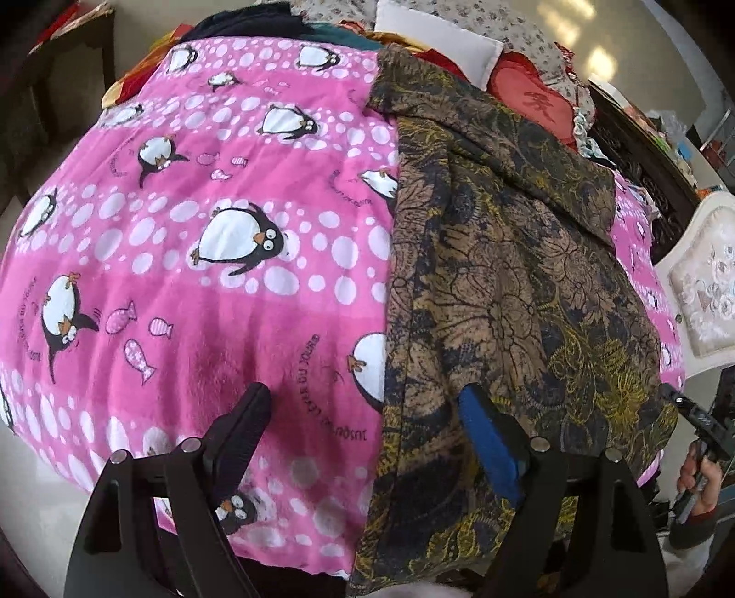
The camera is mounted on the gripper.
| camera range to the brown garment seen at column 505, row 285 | 0.169 meters. |
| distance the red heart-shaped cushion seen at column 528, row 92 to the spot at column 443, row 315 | 0.968 meters. |
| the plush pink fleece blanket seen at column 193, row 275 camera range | 0.128 meters. |
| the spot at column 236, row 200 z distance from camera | 0.157 meters. |
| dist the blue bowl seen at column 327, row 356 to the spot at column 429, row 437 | Can't see any blue bowl. |
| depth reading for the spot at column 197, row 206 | 0.147 meters. |
